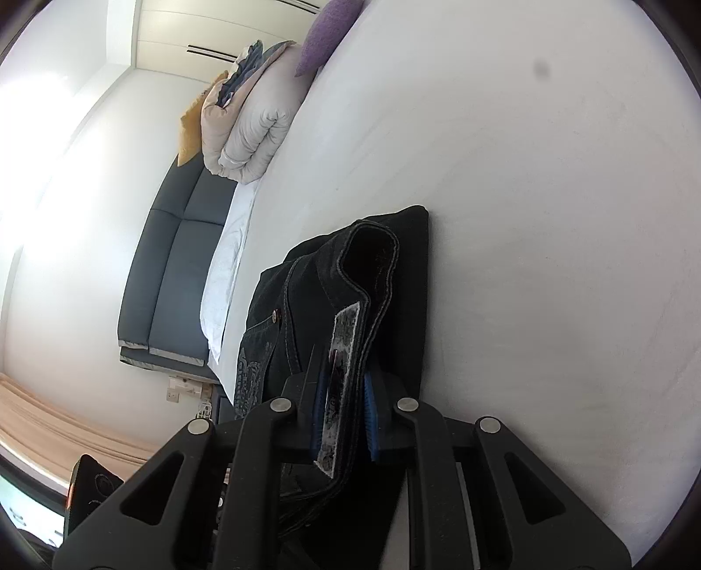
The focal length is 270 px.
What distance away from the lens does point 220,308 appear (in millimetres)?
1160

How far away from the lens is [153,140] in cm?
153.5

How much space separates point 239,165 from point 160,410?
5.628ft

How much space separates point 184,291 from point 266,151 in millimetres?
980

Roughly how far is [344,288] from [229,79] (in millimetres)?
1235

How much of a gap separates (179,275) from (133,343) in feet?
1.83

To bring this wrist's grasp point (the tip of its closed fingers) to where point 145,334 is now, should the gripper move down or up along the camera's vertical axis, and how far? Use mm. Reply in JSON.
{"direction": "down", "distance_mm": 283}

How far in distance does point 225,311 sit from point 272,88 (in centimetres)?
97.5

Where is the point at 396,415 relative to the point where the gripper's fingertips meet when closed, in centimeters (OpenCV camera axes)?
(1.4, 0.3, -5.6)

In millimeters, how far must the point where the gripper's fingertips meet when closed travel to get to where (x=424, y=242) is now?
72

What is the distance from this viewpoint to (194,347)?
146.0 cm

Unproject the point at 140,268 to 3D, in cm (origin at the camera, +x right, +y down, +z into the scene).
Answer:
(-128.5, -9.3, 134.6)

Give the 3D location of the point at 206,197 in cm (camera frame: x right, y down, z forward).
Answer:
(-95.1, -58.7, 161.2)

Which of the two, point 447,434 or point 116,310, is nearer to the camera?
point 447,434

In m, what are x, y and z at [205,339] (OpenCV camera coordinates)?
(-0.854, 0.344, 1.478)

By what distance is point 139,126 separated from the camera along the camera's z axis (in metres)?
1.47

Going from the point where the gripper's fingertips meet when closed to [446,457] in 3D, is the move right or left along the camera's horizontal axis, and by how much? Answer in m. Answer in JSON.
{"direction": "right", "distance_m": 0.024}

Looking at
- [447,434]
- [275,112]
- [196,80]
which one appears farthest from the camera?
[196,80]

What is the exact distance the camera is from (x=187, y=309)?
144.9 centimetres

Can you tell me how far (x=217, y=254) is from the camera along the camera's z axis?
135.1 cm

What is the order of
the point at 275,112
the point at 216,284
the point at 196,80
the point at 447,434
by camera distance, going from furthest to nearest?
the point at 196,80 > the point at 216,284 > the point at 275,112 > the point at 447,434

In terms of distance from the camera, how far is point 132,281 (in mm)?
1316

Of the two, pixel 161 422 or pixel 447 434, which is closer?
pixel 447 434

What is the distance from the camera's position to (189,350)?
4.753ft

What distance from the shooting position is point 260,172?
4.134 ft

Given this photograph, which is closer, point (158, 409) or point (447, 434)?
point (447, 434)

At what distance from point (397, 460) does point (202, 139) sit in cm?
141.0
